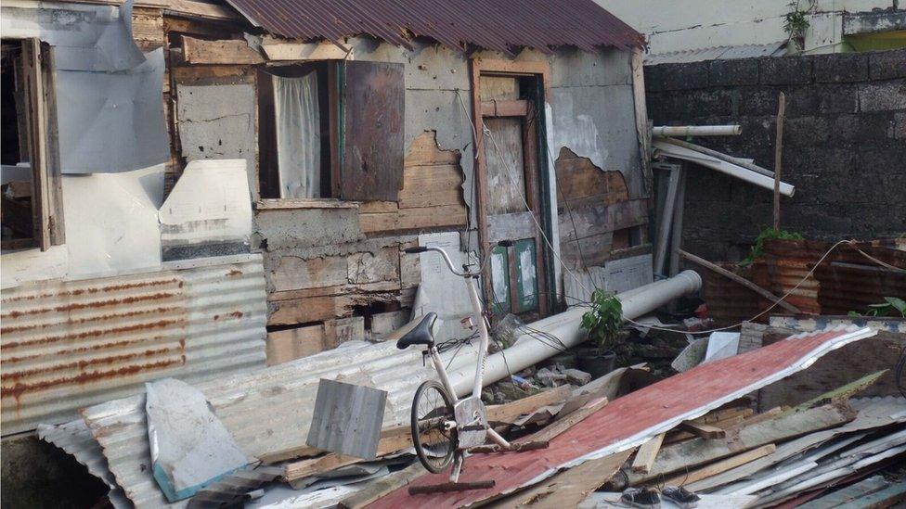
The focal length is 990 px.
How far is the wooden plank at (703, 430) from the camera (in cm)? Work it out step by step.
Edges: (680, 424), (725, 434)
Actual size ~ 30.2 cm
Apparent size = sqrt((725 - 680)**2 + (434 - 424)**2) = 46 px
Distance = focal length * actual size / apparent size = 990 * 30.2 / 46 = 650.0 cm
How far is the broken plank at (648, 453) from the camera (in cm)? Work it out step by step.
Edges: (659, 433), (641, 472)
Actual size ~ 26.3 cm
Apparent size = sqrt((659 - 641)**2 + (472 - 433)**2) = 43 px
Distance = focal length * actual size / apparent size = 990 * 26.3 / 43 = 605.5 cm
